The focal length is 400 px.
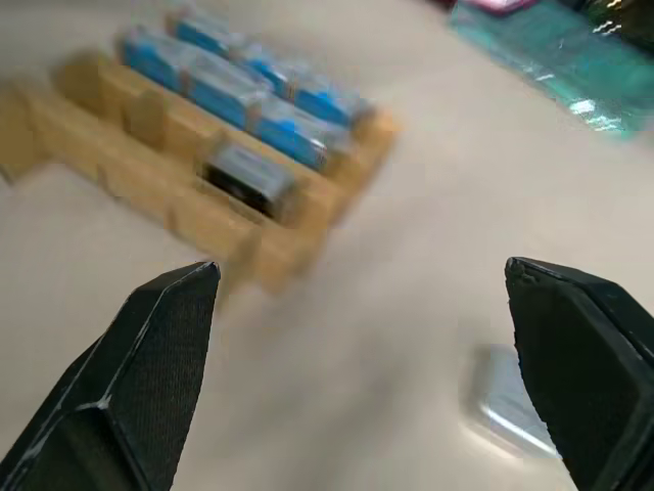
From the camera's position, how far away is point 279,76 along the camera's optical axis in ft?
0.85

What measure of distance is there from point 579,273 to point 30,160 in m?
0.26

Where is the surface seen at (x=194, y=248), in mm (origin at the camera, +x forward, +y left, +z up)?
(229, 72, -2)

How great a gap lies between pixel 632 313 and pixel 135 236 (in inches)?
8.73

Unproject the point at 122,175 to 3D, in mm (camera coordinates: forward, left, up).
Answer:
(213, 106, 37)

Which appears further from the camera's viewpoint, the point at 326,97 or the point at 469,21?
the point at 469,21

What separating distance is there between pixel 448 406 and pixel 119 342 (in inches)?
7.39

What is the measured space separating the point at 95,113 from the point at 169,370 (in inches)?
8.59

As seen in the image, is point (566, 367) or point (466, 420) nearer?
point (566, 367)

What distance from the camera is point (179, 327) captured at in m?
0.08

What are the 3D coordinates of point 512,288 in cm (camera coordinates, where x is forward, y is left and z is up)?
(9.7, -4.6, -1.1)

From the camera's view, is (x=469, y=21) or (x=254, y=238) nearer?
(x=254, y=238)

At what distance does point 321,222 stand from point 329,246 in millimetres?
39

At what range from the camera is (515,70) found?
0.47 meters

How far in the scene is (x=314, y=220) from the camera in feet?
0.71

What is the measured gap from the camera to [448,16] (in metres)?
0.54

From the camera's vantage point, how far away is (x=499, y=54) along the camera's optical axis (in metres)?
0.48

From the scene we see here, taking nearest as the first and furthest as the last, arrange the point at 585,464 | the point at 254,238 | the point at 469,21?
1. the point at 585,464
2. the point at 254,238
3. the point at 469,21

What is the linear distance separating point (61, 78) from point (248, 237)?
132 mm

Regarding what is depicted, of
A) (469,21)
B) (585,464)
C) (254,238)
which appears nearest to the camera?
(585,464)

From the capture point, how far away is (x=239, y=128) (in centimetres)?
24.0

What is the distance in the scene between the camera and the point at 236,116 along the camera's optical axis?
9.37 inches

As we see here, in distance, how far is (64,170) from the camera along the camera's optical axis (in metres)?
0.24
